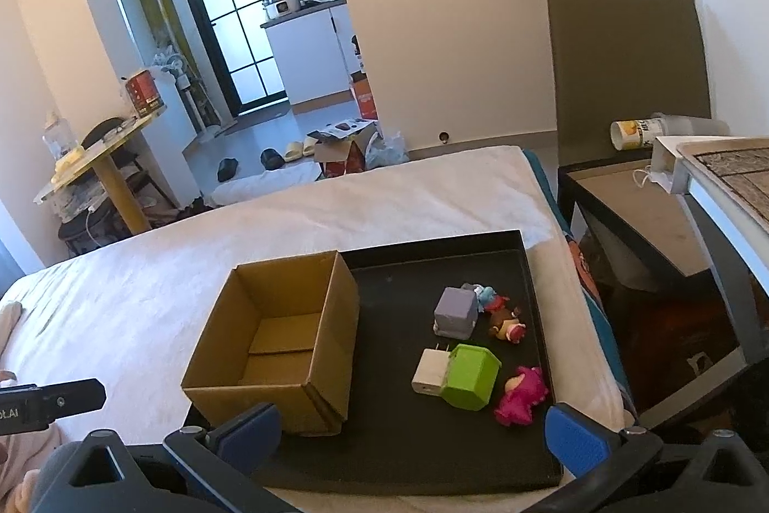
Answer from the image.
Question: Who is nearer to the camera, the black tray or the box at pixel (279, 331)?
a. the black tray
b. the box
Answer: a. the black tray

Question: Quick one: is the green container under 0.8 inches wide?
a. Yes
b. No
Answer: b. No

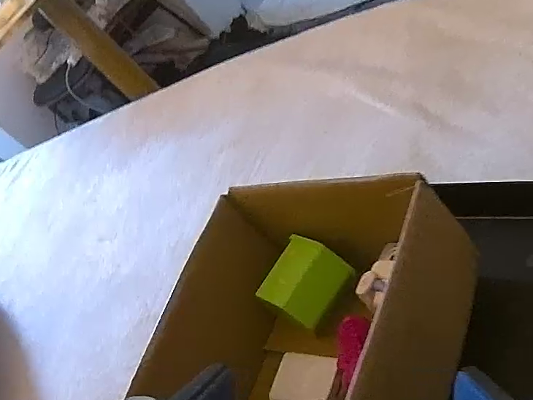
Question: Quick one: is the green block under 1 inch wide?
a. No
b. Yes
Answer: a. No

